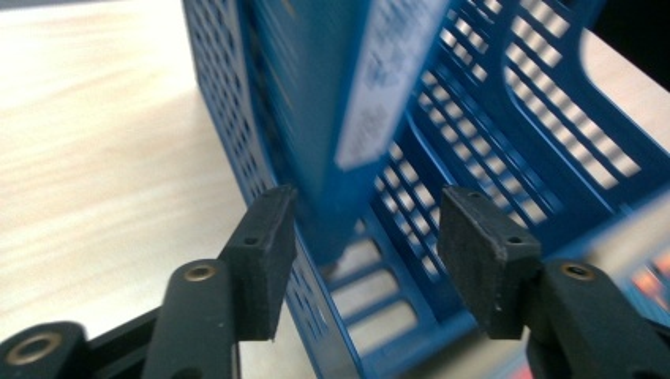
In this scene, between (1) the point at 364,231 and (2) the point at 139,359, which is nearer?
(2) the point at 139,359

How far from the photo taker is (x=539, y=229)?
225mm

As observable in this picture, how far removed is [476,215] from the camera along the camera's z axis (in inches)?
3.28

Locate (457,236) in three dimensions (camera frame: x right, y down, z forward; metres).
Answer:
(0.032, 0.012, 0.089)

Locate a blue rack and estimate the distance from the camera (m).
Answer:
[506, 142], 0.238 m

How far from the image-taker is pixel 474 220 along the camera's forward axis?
8.1cm

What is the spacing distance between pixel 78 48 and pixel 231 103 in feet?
0.681

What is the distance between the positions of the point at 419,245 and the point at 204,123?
7.46 inches

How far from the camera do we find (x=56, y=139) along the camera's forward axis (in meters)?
0.241

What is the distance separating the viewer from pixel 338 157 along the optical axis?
0.113m

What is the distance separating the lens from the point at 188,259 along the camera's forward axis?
0.216 meters

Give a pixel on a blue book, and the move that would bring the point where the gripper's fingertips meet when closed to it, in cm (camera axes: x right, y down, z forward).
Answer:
(340, 119), offset (-0.9, -2.6, -1.6)

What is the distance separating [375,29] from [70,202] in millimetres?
236

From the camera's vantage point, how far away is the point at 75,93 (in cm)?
26.5

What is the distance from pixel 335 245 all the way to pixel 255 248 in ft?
0.419

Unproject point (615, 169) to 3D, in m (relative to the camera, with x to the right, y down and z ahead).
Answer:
(0.209, -0.014, 0.251)

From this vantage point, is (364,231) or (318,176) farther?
(364,231)

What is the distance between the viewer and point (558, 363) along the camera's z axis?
62 millimetres

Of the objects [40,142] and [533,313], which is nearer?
[533,313]
